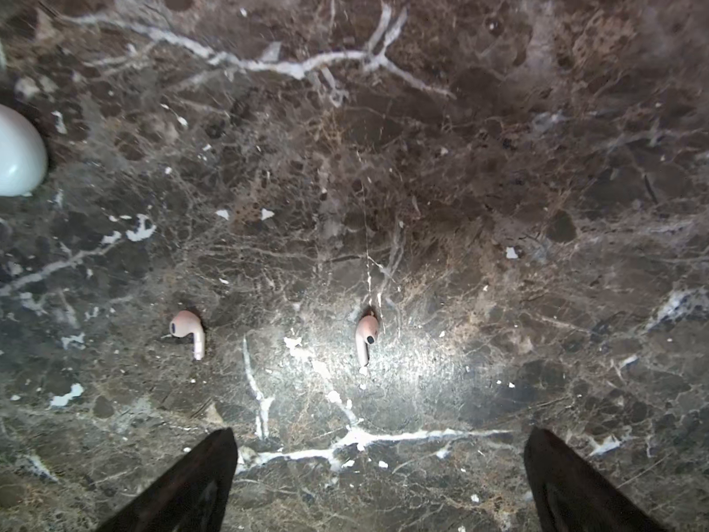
### From the camera, which is not to the left of the other, the earbud located at (185, 326) or the marble? Answer in JSON.
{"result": "the marble"}

### Someone meant to say 'the left one' of the marble and the earbud located at (185, 326), as the camera sees them, but said 'the right one' by mistake. Which did they intend, the marble or the earbud located at (185, 326)? Answer in JSON.
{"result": "the earbud"}

